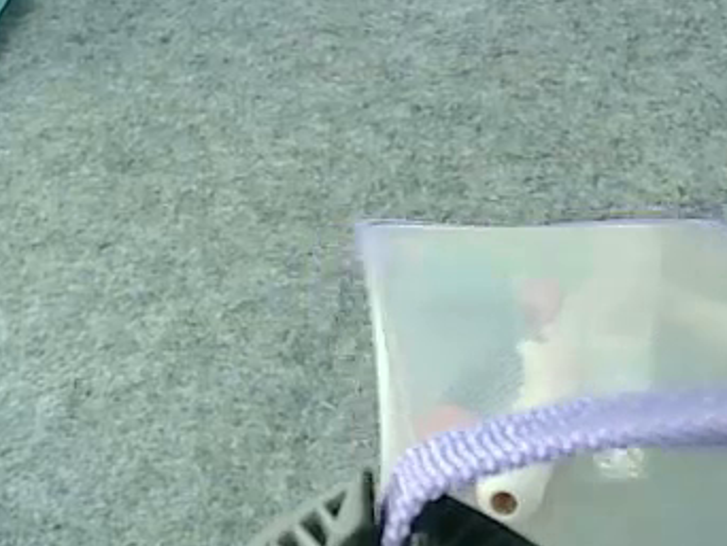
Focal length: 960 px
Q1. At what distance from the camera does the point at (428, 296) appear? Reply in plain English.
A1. Seen from the camera, the point at (428, 296) lies at a depth of 29.8 cm.

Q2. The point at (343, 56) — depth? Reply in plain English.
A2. In this image, the depth of the point at (343, 56) is roughly 38.6 cm.

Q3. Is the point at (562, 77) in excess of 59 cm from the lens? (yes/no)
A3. no

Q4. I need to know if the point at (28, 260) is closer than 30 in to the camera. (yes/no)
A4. yes

